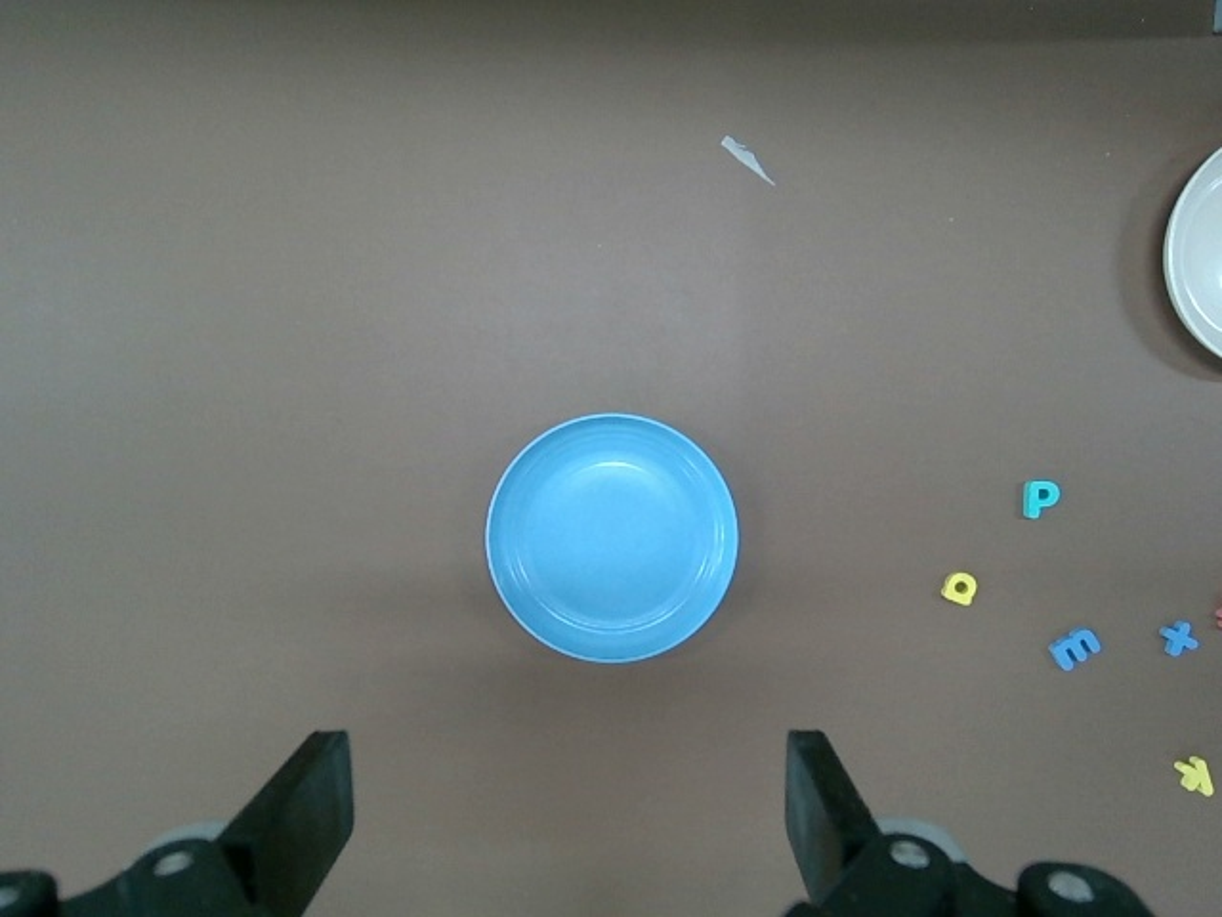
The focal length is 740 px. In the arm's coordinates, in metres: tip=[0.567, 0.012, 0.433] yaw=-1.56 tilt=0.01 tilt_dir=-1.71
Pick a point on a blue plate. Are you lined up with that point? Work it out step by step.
Blue plate: pixel (613, 524)
Spot straight below the gripper: (599, 496)
Offset right in the picture: about 0.011 m
Offset up in the picture: about -0.022 m
Picture right, in the arm's axes = (cos(yaw), sin(yaw)) = (cos(-1.56), sin(-1.56)) = (0.011, -1.000)
Picture up, in the arm's axes = (-sin(yaw), cos(yaw)) = (1.000, 0.011)
Move = offset right * picture right + offset up * picture up = 0.011 * (0.011, -1.000) + (-0.022) * (1.000, 0.011) = (-0.022, -0.011) m
Goal = tip + move = (0.567, 0.012) + (-0.022, -0.011) = (0.545, 0.001) m
Distance to move = sqrt((-0.022)^2 + (-0.011)^2) = 0.025 m
Lined up (within 0.02 m)? 0.025 >= 0.02, so no
